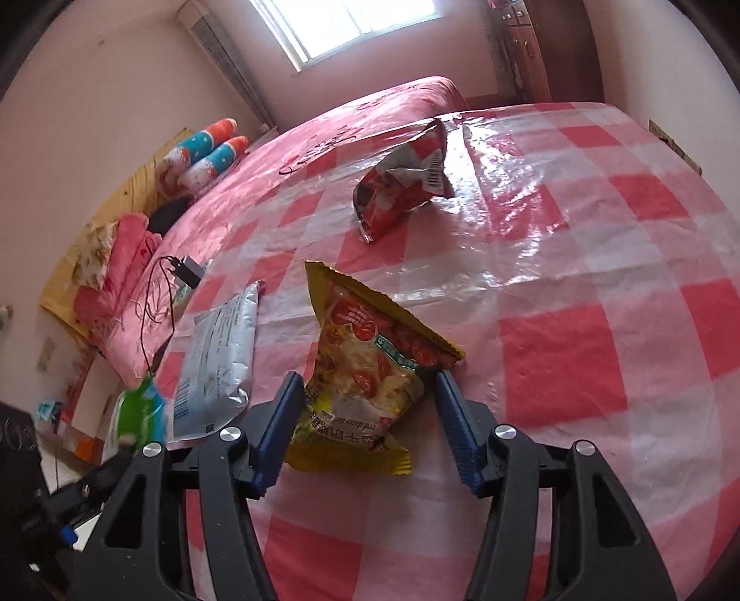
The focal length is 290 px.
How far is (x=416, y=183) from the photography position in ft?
0.628

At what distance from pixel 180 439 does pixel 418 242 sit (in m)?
0.231

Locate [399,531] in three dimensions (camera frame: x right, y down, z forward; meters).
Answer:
(0.011, 0.095, 0.091)

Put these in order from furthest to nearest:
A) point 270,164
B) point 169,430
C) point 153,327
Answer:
point 270,164
point 153,327
point 169,430

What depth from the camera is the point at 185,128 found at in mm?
1795

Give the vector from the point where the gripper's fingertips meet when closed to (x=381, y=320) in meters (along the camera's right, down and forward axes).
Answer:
(0.002, -0.031, -0.013)

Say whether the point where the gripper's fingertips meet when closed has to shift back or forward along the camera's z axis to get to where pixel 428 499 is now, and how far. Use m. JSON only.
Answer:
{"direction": "back", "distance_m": 0.033}

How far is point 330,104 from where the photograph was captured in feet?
7.162

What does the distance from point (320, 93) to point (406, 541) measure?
2942mm

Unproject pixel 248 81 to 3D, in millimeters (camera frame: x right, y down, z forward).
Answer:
(-1242, -2238, 1964)

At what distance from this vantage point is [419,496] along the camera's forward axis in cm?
9.9

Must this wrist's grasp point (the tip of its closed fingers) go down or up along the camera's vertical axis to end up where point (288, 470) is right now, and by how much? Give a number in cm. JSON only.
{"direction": "down", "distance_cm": 5.2}

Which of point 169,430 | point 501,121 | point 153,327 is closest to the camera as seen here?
point 169,430

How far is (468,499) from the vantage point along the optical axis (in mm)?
90

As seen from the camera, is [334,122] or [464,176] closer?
[464,176]

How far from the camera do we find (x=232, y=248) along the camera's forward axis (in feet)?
1.177

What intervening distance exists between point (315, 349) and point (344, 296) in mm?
68

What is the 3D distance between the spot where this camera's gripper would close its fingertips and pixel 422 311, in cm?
5.0

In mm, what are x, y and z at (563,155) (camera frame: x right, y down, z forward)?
(167, -132, 182)

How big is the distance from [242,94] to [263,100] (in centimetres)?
25.0

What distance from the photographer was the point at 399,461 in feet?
0.353

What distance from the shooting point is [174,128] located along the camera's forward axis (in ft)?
5.561

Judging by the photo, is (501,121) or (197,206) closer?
(501,121)

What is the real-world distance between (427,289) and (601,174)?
17.4 cm

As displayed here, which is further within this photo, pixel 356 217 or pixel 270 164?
pixel 270 164

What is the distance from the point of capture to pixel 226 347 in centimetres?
18.1

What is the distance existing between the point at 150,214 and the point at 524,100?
301.6 cm
